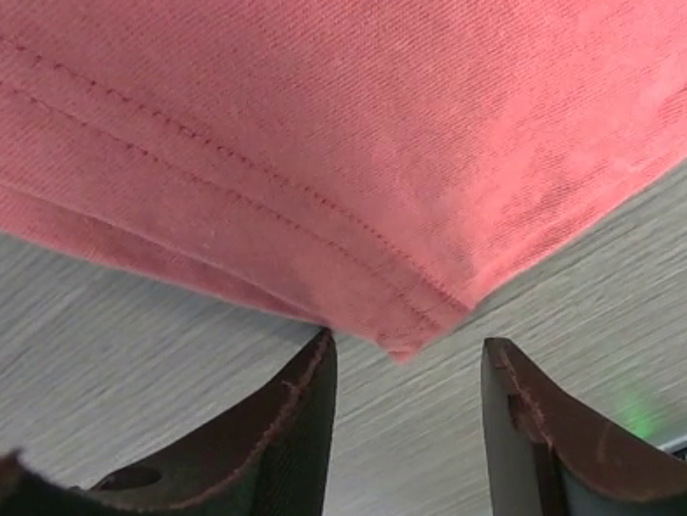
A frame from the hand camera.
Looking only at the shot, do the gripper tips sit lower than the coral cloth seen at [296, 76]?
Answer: yep
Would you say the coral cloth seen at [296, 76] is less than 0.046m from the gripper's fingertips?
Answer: nope
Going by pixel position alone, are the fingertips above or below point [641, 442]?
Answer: above
